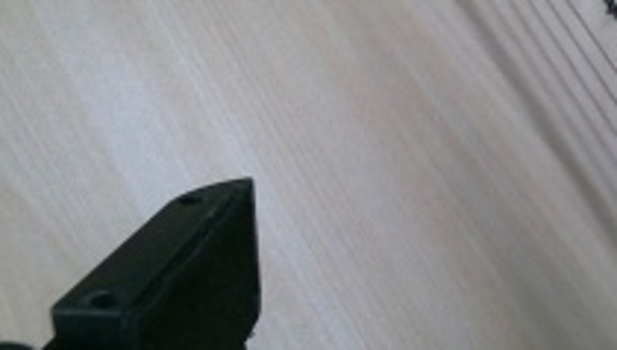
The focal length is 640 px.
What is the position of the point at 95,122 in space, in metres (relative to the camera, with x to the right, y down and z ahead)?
(-0.065, -0.017, 0.216)

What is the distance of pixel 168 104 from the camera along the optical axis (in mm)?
210

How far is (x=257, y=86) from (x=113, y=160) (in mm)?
51

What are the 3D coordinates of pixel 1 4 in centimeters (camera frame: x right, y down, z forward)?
(-9.8, -5.6, 23.0)

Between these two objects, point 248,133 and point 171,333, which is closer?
point 171,333

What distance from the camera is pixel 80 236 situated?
213 mm

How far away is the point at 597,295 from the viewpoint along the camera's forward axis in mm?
168

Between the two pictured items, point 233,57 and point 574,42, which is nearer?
point 574,42

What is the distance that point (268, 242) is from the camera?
0.644 ft

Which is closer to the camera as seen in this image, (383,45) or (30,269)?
(383,45)

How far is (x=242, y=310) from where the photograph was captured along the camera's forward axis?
0.096m

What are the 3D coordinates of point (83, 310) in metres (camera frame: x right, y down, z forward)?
(-0.021, 0.013, 0.068)

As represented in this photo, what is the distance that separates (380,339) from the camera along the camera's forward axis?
0.604 feet

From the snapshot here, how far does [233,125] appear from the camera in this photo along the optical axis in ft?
0.666

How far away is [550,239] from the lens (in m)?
0.173

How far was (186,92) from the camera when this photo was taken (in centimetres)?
20.8

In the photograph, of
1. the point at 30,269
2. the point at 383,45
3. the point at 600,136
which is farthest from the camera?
the point at 30,269

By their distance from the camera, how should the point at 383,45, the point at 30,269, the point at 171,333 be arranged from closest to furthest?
1. the point at 171,333
2. the point at 383,45
3. the point at 30,269

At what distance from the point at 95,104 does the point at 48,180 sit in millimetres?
28

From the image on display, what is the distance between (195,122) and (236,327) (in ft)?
0.398

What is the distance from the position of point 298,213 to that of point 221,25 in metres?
0.064

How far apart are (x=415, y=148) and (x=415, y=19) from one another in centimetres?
4.0
